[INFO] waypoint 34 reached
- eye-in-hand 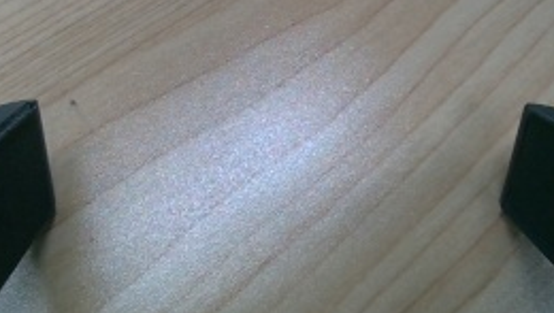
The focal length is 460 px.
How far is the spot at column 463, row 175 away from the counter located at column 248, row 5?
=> 63 mm
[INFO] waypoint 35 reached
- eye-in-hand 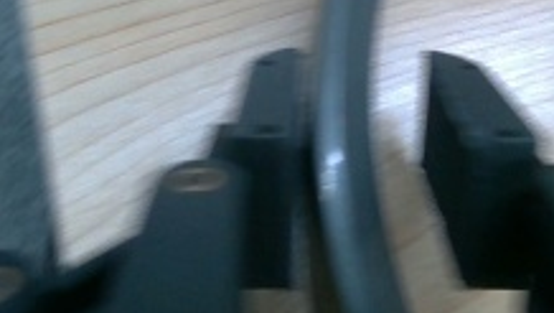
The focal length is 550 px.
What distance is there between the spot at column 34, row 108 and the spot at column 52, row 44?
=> 14 mm
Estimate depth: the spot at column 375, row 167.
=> 85 mm
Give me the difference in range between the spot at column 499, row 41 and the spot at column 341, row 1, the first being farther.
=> 29 mm
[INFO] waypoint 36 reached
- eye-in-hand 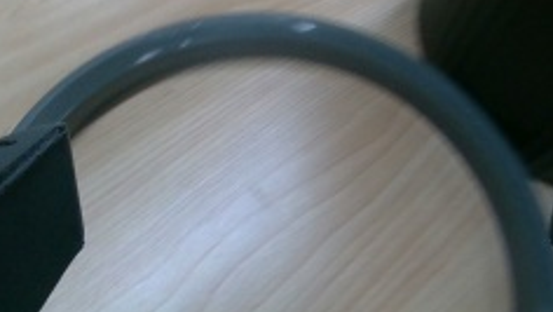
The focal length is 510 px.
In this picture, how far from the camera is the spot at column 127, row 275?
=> 220 mm
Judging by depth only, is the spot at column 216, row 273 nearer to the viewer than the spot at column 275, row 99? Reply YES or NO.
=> YES
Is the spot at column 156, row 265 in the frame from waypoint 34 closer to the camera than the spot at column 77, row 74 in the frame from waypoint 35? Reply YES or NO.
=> YES
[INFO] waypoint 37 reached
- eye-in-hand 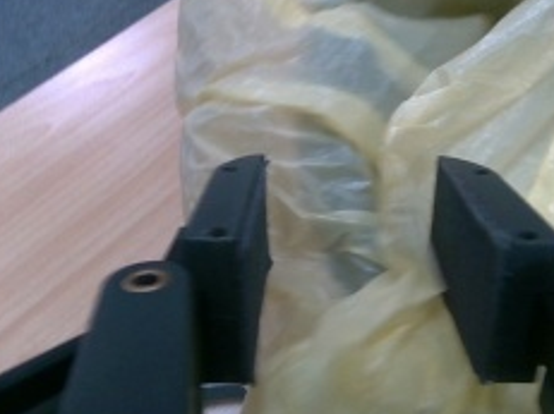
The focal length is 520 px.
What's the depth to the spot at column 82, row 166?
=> 431 mm
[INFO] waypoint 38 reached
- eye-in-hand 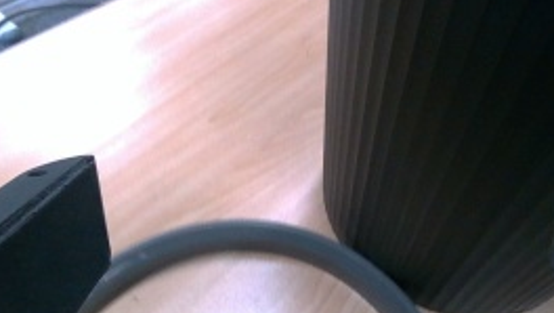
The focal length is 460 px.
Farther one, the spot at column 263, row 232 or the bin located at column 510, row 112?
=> The spot at column 263, row 232
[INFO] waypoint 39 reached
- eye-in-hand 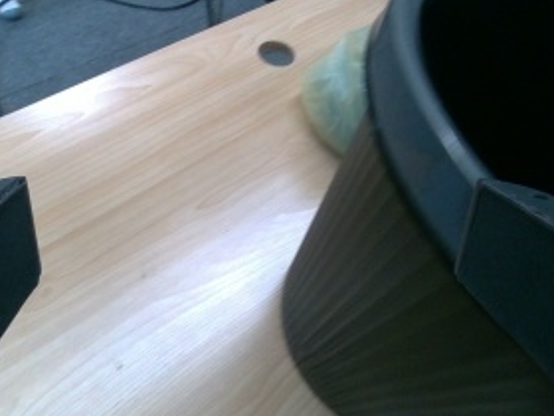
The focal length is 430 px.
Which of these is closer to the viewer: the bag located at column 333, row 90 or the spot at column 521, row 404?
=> The spot at column 521, row 404
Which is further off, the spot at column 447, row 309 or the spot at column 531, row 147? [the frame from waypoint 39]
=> The spot at column 531, row 147
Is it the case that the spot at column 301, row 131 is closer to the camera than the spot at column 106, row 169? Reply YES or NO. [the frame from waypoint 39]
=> NO
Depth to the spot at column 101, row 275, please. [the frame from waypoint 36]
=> 219 mm
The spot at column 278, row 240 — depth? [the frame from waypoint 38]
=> 304 mm
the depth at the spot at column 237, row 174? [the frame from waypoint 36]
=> 245 mm
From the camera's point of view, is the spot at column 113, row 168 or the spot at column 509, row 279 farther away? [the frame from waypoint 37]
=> The spot at column 113, row 168
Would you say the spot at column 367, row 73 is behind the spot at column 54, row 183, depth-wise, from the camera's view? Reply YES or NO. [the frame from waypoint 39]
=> NO
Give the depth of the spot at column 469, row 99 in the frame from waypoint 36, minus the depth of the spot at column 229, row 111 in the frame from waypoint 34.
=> 153 mm
